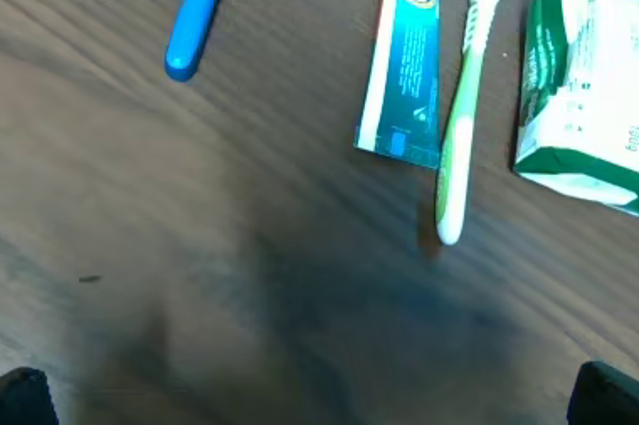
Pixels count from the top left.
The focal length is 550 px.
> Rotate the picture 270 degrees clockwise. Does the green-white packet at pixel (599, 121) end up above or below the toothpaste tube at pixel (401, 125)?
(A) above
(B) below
A
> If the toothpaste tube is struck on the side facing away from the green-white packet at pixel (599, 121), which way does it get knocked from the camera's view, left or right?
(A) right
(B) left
A
